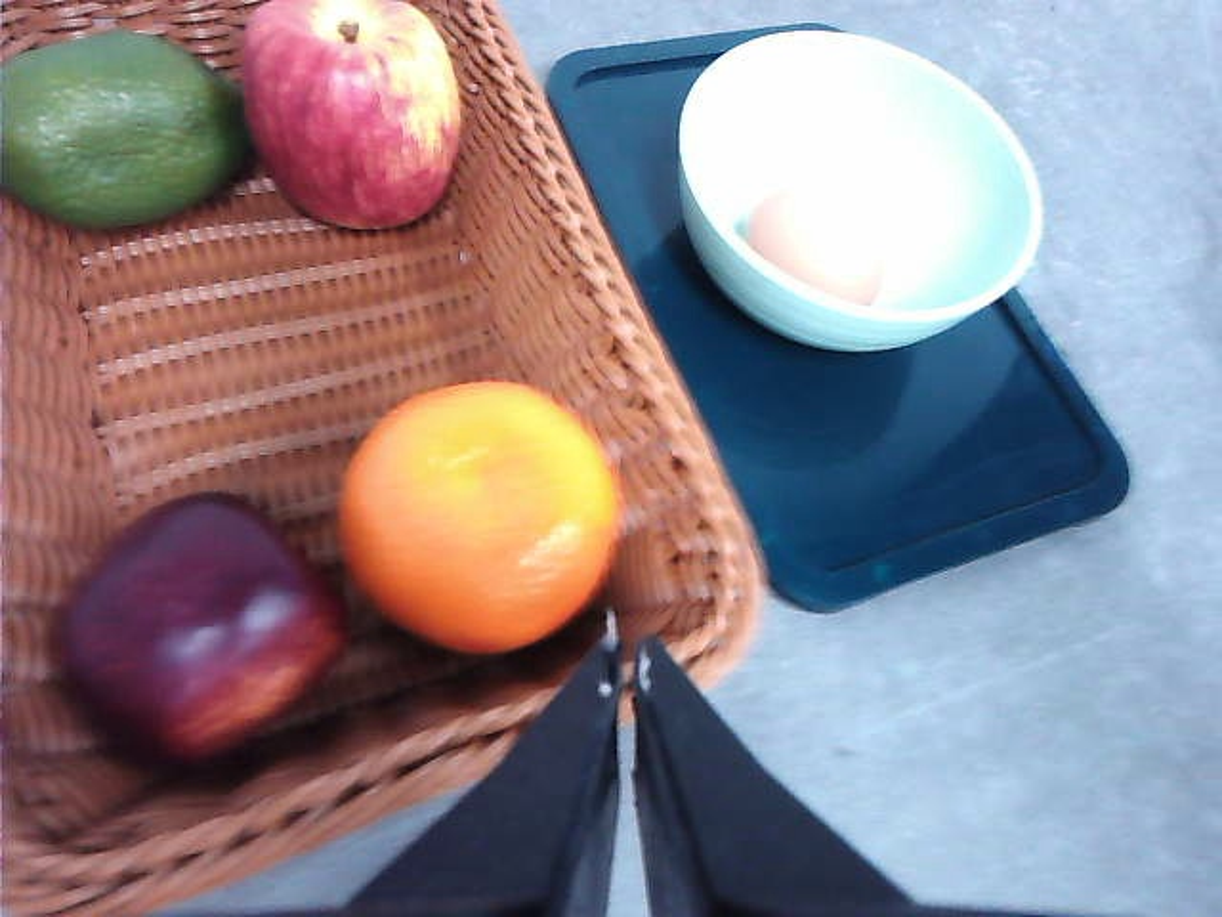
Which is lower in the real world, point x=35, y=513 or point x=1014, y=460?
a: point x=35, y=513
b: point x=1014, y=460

b

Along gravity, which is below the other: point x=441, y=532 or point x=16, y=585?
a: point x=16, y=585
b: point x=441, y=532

a

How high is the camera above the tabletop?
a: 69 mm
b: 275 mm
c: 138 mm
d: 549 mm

b

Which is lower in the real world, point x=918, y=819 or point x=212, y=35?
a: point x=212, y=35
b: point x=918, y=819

b

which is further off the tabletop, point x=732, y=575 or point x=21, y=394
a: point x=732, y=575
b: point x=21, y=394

a

